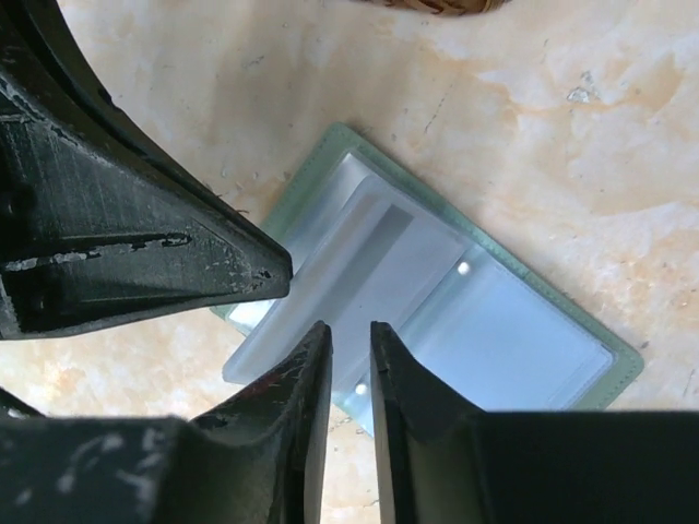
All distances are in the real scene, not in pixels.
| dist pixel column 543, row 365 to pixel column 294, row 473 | 157 millimeters |
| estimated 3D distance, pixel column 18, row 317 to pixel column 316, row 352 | 90 millimeters |
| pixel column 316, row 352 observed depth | 113 millimeters |
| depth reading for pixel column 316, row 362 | 105 millimeters |
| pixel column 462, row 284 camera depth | 199 millimeters |
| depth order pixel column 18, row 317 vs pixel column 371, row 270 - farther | pixel column 371, row 270 |
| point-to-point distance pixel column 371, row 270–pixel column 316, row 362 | 91 millimeters |
